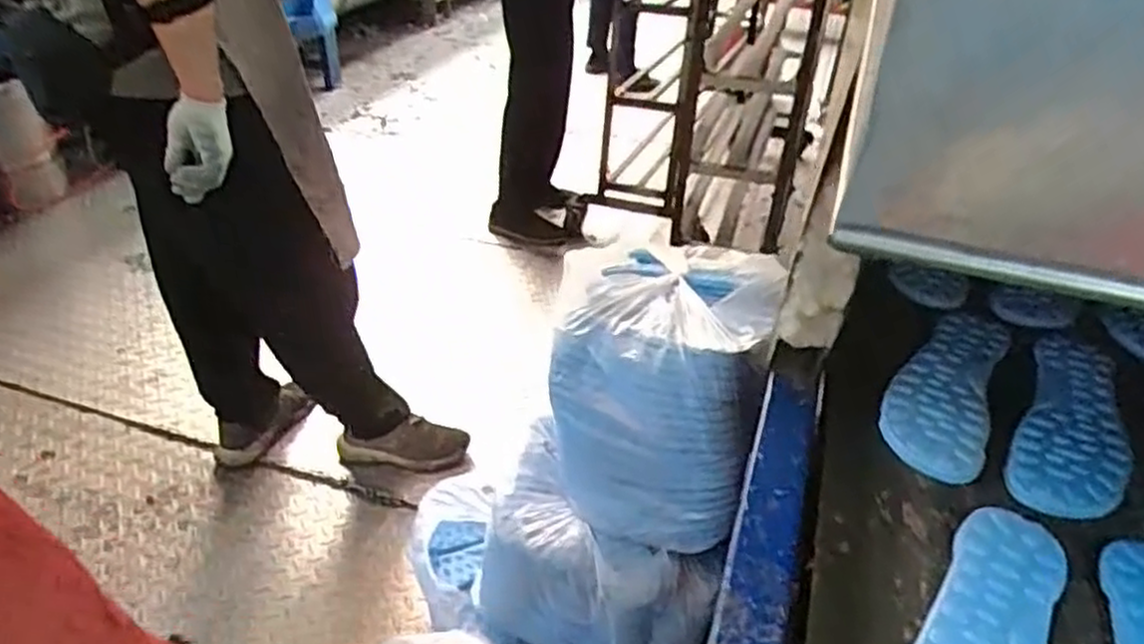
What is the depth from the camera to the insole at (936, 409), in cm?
65.5
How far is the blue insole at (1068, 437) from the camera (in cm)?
62.1
